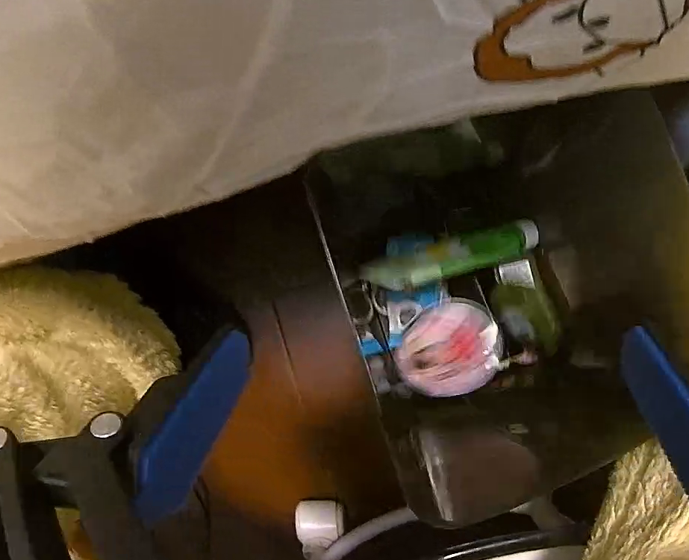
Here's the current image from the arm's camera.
Camera distance of point (235, 122)? [centimetres] Reply in plain English.
From the viewpoint of this photo, point (235, 122) is 11.6 cm away.
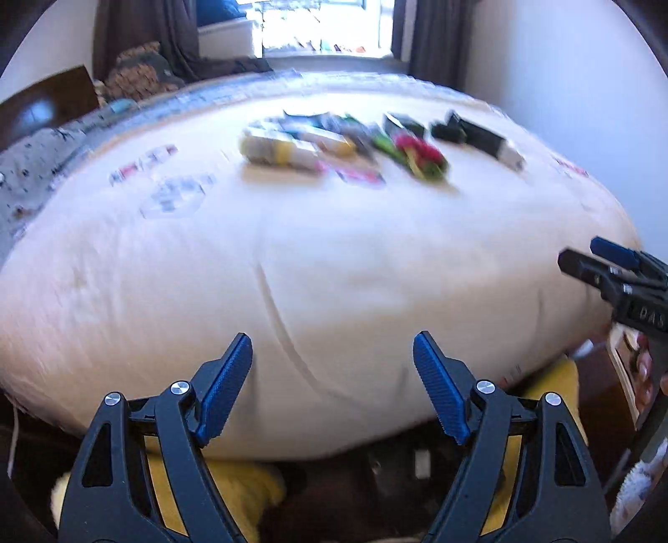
Camera distance of point (330, 107)? [centimetres] Reply in plain English.
From the viewpoint of this photo, point (330, 107) is 41.0 cm away.
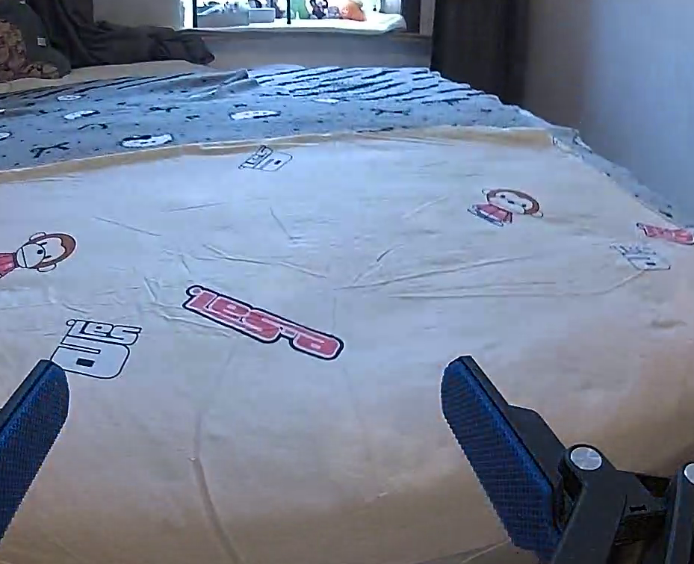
Camera distance of point (27, 45)? [centimetres] Reply in plain English.
From the viewpoint of this photo, point (27, 45) is 121.4 cm away.
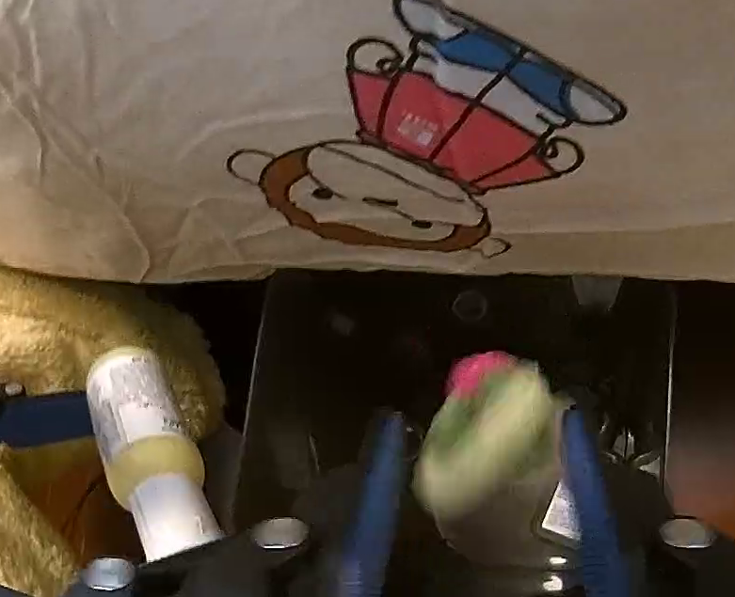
Camera distance of point (212, 25)? [centimetres] Reply in plain English.
From the viewpoint of this photo, point (212, 25) is 10.7 cm away.
